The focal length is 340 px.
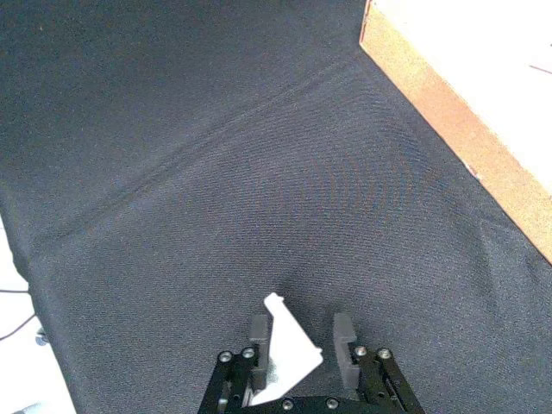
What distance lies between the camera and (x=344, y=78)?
9.23 inches

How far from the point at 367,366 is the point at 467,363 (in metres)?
0.092

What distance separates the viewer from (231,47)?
0.247 meters

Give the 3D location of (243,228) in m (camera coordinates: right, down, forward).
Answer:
(-0.019, 0.012, 0.210)

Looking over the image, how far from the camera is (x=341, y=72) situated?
0.236 metres

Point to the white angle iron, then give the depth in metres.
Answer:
(290, 353), 0.163 metres

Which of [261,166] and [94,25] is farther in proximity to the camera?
[94,25]

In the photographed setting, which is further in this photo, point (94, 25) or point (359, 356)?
point (94, 25)

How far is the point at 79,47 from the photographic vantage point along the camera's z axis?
0.834 feet

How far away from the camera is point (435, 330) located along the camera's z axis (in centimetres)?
18.8

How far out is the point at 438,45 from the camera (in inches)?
9.26

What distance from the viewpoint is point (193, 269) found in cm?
20.5

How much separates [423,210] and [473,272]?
1.76 inches

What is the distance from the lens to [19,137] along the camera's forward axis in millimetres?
237

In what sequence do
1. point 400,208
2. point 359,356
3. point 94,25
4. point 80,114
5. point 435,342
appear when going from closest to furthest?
point 359,356, point 435,342, point 400,208, point 80,114, point 94,25

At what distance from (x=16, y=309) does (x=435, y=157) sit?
10.92 inches

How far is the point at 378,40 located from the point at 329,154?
8.1 cm

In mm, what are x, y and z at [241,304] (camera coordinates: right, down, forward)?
(-19, 56, 198)
